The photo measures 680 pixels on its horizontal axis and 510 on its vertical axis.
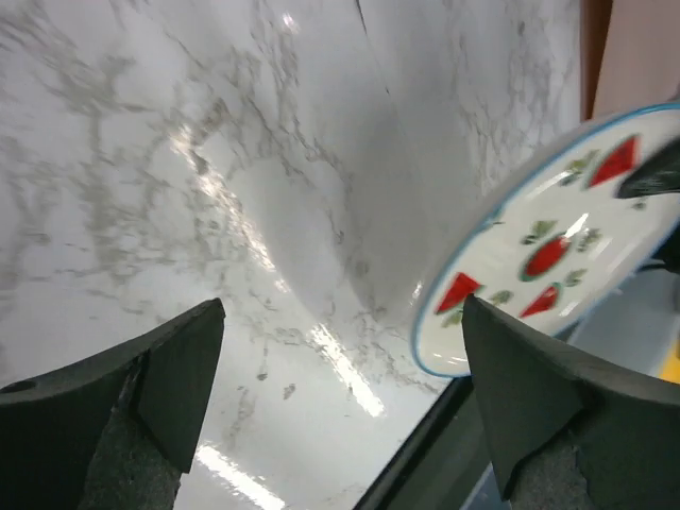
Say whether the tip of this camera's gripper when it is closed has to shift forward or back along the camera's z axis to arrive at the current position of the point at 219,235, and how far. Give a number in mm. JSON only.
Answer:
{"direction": "forward", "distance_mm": 67}

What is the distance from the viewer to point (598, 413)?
68mm

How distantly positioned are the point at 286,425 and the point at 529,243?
191 mm

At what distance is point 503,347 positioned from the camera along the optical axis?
4.32 inches

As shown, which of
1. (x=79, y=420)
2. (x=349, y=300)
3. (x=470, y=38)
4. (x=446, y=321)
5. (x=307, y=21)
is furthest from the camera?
(x=470, y=38)

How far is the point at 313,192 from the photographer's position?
9.77 inches

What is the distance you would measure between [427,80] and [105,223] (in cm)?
22.2

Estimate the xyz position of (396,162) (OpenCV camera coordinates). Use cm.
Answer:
(3.5, -6.5, 28.5)

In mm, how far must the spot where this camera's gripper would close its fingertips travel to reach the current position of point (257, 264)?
98

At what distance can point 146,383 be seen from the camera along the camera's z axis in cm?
9.2

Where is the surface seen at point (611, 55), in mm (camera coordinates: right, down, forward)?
(268, -202, 415)

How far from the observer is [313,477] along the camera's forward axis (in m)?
0.30

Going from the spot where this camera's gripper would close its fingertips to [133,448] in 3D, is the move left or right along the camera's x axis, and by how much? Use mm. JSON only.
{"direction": "left", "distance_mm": 43}

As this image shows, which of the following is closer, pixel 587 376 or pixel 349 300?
pixel 587 376

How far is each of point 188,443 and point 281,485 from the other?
0.19 metres

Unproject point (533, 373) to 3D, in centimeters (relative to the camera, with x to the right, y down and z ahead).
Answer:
(4.2, 2.6, 9.2)

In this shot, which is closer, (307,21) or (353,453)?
(307,21)

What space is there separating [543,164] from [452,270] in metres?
0.07

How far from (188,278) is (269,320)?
0.06 m

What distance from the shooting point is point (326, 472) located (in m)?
0.31

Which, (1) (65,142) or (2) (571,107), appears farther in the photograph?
(2) (571,107)

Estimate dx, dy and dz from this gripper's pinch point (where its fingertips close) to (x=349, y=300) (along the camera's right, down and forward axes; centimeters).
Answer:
(0.4, 1.1, 13.5)

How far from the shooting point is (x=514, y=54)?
1.133 feet

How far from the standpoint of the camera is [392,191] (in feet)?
0.95

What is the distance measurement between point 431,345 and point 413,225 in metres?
0.10

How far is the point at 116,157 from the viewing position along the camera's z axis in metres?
0.18

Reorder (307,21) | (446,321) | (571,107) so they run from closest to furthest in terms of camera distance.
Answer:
1. (307,21)
2. (446,321)
3. (571,107)
